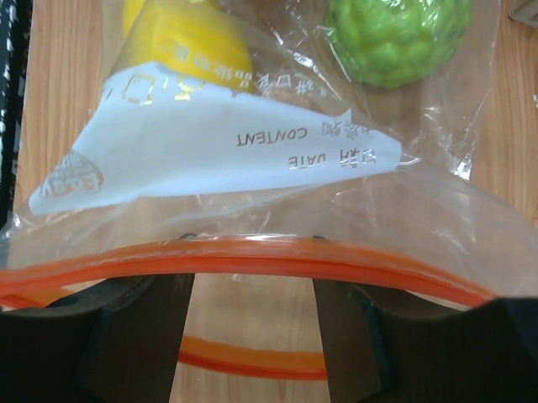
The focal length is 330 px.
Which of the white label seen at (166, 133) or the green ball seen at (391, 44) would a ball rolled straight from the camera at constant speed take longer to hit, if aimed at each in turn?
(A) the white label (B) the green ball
B

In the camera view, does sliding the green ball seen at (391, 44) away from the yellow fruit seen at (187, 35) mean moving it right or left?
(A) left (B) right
B

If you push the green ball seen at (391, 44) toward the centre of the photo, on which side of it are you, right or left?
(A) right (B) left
A

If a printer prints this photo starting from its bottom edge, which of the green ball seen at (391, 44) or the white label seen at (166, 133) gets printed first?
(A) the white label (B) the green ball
A

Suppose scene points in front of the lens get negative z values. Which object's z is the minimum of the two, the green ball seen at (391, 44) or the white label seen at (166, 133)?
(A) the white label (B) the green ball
B

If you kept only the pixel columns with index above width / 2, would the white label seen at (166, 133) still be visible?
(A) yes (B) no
B

